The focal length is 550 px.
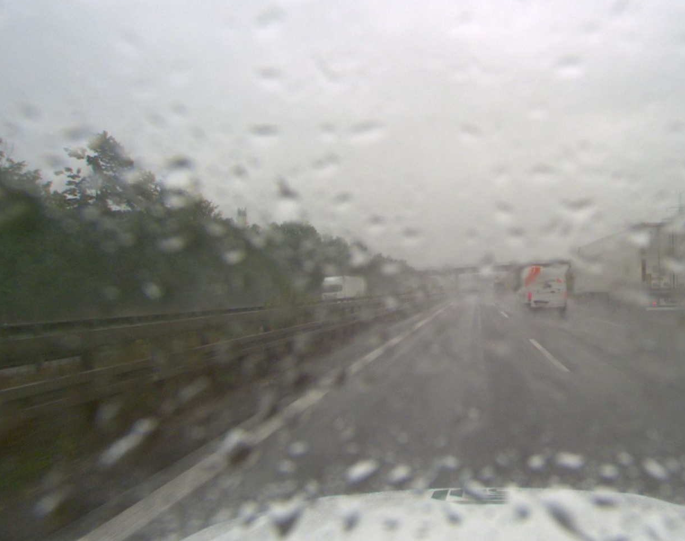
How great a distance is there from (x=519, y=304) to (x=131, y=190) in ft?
130

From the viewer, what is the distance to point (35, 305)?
3885cm

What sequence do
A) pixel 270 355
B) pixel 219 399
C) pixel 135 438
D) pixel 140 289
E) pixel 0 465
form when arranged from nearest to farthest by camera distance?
pixel 0 465
pixel 135 438
pixel 219 399
pixel 270 355
pixel 140 289

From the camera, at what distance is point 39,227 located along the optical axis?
4496 cm

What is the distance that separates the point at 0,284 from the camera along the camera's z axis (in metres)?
39.9

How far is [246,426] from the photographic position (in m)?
6.38

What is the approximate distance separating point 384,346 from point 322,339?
1710mm

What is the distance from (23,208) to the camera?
152 feet

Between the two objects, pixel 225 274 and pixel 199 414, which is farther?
pixel 225 274

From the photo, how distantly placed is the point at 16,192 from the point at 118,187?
9132mm

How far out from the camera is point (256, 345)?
10308 millimetres

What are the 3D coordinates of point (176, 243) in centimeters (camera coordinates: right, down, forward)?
(-1579, -259, 6094)

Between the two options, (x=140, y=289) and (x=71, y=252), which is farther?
(x=140, y=289)

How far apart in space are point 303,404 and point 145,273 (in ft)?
156

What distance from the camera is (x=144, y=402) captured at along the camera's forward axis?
7.26 meters

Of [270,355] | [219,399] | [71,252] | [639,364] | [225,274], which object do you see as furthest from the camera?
[225,274]

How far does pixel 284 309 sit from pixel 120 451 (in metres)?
7.23

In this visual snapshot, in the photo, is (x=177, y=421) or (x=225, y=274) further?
(x=225, y=274)

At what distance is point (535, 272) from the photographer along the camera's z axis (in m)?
23.9

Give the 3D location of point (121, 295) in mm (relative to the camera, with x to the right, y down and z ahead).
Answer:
(-16899, 2077, 49557)

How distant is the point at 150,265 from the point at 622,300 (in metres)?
42.3

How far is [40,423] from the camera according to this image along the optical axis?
6.24 metres

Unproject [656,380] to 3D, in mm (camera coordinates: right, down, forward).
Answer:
(12146, 4223, 18963)
